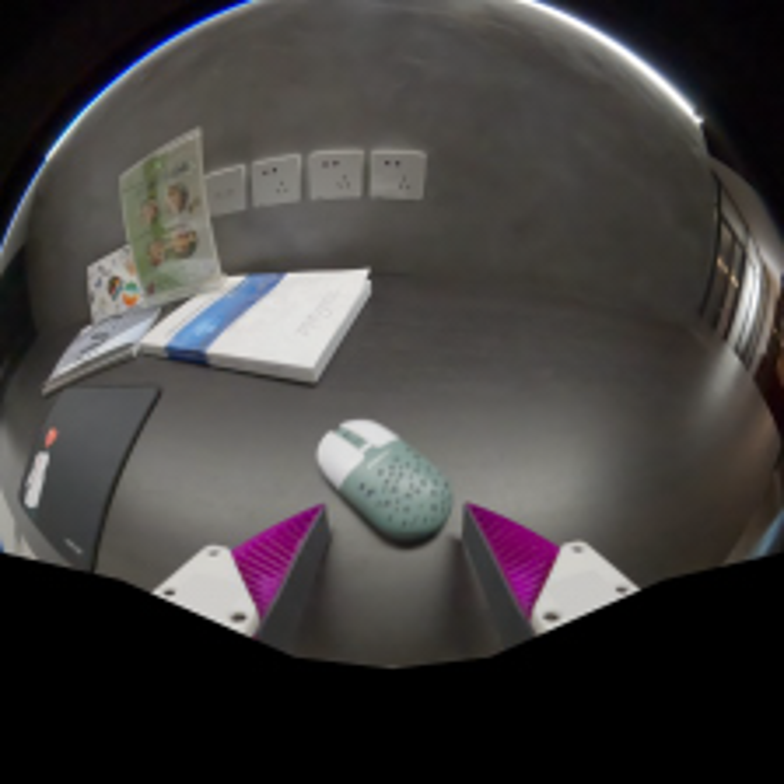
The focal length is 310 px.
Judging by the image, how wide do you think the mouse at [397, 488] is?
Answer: That'd be about 5.9 cm.
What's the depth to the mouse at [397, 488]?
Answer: Depth: 19.1 cm.
